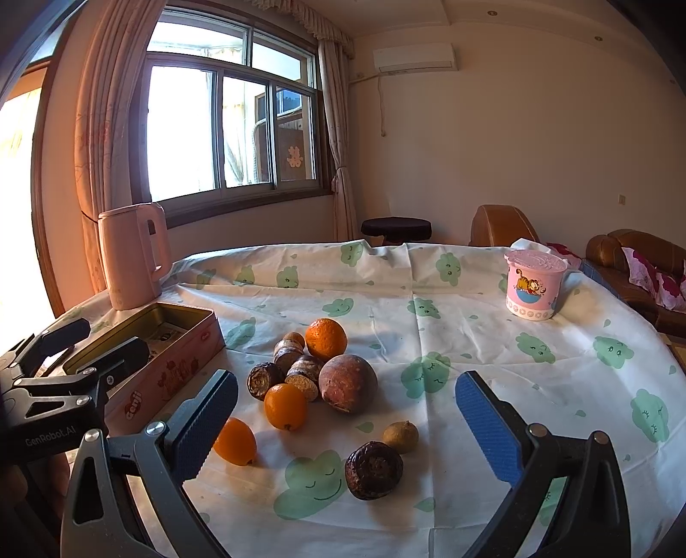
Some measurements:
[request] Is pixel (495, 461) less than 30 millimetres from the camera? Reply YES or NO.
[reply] NO
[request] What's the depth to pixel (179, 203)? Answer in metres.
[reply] 1.150 metres
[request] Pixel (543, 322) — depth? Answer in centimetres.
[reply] 30.2 centimetres
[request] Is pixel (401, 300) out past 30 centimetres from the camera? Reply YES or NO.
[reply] YES
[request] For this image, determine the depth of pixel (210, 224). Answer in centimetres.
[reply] 131.3 centimetres
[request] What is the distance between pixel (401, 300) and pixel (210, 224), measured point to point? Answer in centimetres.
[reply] 131.5 centimetres
